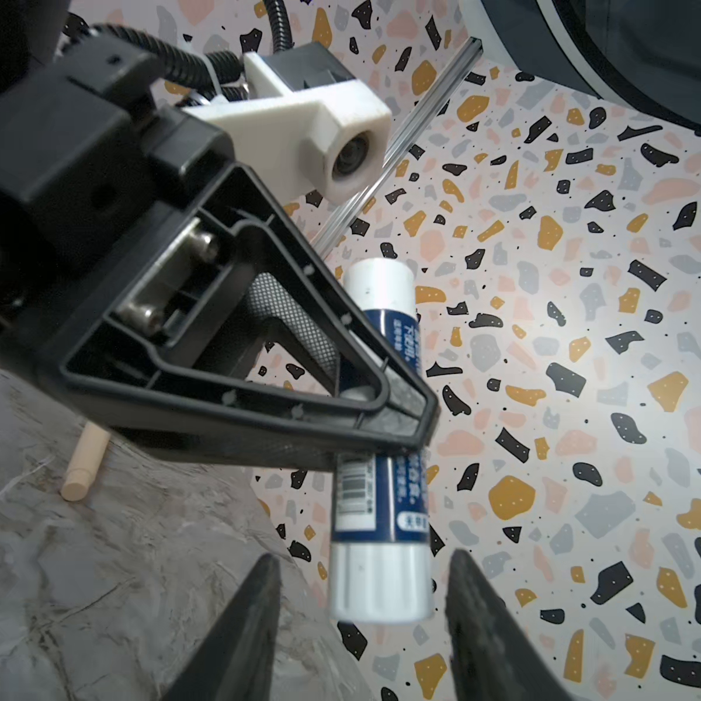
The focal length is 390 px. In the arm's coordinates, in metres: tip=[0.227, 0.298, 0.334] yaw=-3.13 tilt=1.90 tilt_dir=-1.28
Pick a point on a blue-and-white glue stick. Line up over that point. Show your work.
Blue-and-white glue stick: pixel (380, 580)
Going straight down, the gripper lands at: (360, 571)
Error right in the picture ~ 0.001 m
Error up in the picture ~ -0.007 m
Picture right, in the arm's axes = (cos(yaw), sin(yaw)) = (cos(-3.13), sin(-3.13)) = (-1.000, -0.012)
Picture up, in the arm's axes = (-sin(yaw), cos(yaw)) = (0.012, -1.000)
Move = error right * picture right + error up * picture up = 0.001 * (-1.000, -0.012) + (-0.007) * (0.012, -1.000) = (-0.001, 0.007) m
Goal = tip + move = (0.227, 0.298) + (-0.001, 0.007) = (0.226, 0.305) m
Distance to move = sqrt((-0.001)**2 + 0.007**2) = 0.007 m
Lined up to begin with (within 0.02 m)? 0.007 < 0.02, so yes
